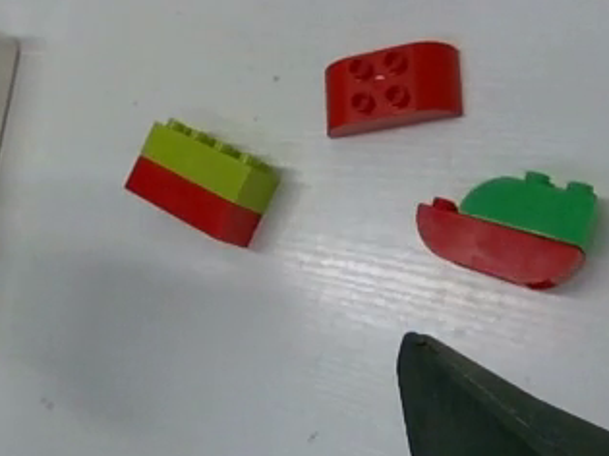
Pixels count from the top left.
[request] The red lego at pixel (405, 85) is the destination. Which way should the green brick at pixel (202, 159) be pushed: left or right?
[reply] Right.
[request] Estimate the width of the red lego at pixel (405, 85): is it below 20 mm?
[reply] No.
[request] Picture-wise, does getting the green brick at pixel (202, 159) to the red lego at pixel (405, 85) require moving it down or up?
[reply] Up.
